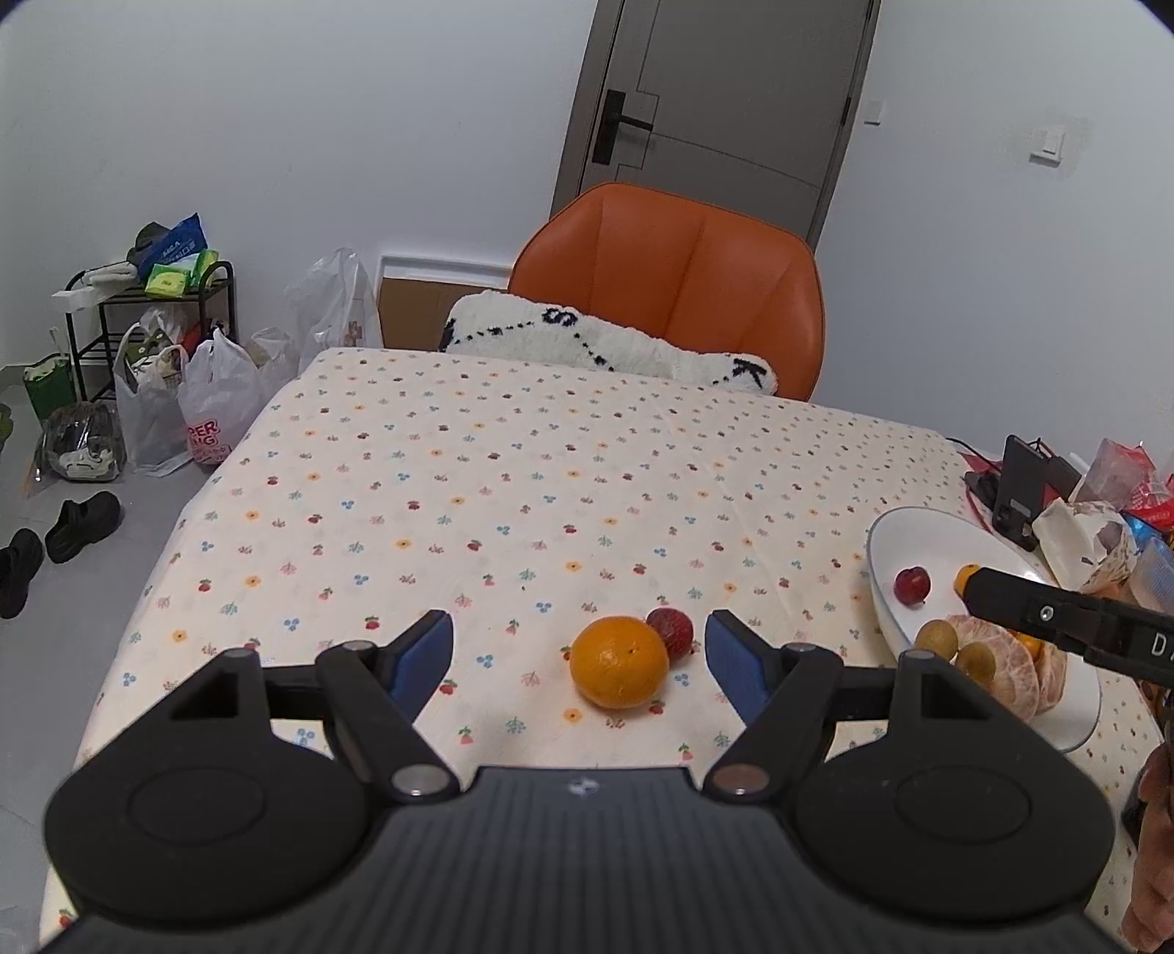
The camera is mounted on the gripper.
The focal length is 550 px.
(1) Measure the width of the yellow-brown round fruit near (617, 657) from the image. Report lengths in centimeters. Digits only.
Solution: 4.0
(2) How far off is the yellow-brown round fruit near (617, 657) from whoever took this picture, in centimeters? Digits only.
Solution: 20.6
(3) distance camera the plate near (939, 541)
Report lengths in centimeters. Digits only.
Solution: 33.7
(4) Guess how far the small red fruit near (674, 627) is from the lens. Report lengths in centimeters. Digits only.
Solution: 23.9
